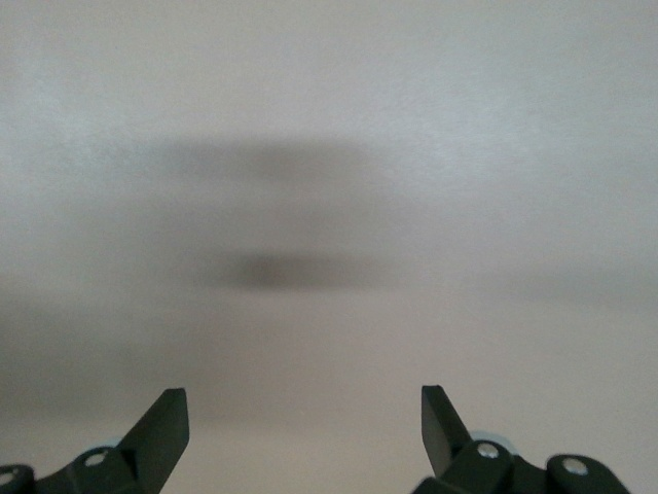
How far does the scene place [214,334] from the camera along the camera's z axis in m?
0.382

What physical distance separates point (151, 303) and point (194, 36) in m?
0.239

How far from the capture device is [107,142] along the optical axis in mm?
343

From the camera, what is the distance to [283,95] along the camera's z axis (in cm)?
32.1

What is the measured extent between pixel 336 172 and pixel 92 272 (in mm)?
252

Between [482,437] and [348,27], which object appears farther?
[482,437]

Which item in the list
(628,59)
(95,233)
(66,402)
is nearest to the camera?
(628,59)

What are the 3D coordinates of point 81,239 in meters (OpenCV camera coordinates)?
(-0.234, -0.009, 0.369)

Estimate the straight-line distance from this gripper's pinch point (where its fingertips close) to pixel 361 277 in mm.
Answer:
197

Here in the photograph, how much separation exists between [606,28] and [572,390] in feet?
0.996

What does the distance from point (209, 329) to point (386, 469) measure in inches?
9.04

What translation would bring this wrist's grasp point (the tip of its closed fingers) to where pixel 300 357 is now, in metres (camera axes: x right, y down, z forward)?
(-0.019, 0.044, 0.217)

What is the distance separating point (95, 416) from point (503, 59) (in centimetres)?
51.5

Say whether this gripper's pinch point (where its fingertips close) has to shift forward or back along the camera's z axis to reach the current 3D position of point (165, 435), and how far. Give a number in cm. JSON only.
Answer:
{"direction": "back", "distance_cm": 3.5}

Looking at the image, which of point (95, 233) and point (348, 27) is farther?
point (95, 233)

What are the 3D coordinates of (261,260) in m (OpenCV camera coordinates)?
(-0.063, 0.011, 0.359)

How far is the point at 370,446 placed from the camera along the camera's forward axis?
399 millimetres

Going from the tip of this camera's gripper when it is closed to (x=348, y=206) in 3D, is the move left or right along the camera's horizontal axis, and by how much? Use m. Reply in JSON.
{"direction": "right", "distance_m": 0.025}

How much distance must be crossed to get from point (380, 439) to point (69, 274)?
1.131ft

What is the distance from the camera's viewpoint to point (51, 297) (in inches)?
15.25

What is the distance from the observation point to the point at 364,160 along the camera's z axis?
0.328 meters

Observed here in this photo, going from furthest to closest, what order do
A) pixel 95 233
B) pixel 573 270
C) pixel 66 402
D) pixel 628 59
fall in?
1. pixel 66 402
2. pixel 95 233
3. pixel 573 270
4. pixel 628 59

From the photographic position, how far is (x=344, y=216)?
342mm

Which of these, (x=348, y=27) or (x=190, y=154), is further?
(x=190, y=154)

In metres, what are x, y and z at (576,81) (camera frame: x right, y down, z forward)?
(0.187, -0.127, 0.300)

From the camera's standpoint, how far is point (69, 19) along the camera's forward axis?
1.051ft

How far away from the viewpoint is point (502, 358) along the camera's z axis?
0.363m
